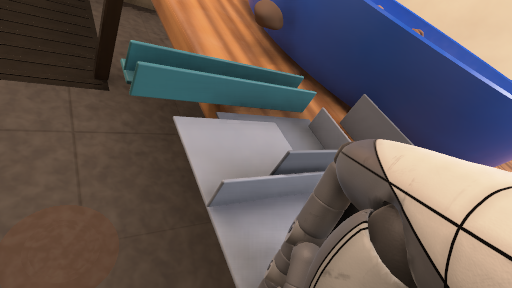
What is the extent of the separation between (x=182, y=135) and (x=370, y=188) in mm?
179

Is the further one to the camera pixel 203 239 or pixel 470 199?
pixel 203 239

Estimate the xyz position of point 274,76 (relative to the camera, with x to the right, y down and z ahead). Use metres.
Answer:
(0.023, -0.084, 0.358)

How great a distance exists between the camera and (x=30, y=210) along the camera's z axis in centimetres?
81.6

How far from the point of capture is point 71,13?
156.0 cm

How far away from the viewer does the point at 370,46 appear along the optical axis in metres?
0.395

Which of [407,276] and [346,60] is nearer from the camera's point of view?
[407,276]

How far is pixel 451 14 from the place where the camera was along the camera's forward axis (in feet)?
5.919

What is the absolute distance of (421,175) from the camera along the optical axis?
0.255 ft

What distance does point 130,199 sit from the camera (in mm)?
980

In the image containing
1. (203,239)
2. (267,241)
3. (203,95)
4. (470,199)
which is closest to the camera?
(470,199)

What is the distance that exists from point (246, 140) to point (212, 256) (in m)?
0.807

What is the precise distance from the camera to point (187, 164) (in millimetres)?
1207

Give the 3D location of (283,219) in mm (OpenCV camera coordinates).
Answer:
(22, 60, 228)

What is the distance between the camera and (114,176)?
3.320 feet

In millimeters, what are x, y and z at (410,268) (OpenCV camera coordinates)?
(37, 30, 69)

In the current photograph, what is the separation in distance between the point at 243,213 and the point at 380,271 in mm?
147

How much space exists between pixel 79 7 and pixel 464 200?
2047 mm

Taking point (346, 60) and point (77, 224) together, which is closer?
point (346, 60)

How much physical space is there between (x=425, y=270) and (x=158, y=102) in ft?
4.743

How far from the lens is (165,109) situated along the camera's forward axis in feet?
4.544

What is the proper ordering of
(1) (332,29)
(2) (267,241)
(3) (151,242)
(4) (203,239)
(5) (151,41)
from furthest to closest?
(5) (151,41) > (4) (203,239) > (3) (151,242) > (1) (332,29) > (2) (267,241)

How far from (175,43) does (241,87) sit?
0.607 feet
